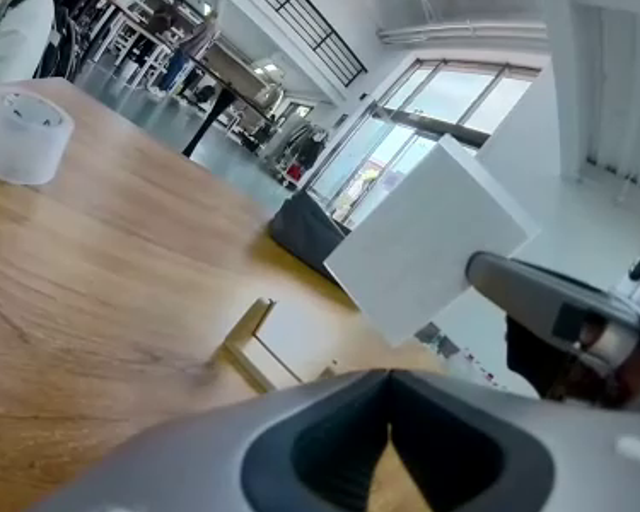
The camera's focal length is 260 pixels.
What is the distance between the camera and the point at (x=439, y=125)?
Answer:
Its depth is about 3639 millimetres.
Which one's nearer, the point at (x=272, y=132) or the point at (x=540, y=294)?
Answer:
The point at (x=540, y=294), I think.
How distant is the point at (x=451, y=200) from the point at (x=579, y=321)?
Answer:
It's about 106 millimetres.
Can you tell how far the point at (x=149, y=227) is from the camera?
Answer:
I'd estimate 320 millimetres.
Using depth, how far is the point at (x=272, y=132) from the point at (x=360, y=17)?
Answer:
3364 millimetres
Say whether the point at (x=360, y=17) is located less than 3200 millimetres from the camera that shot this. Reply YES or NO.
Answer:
NO
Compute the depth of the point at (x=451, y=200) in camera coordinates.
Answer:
150 millimetres, roughly.
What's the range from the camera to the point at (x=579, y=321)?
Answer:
It's 87 millimetres away.
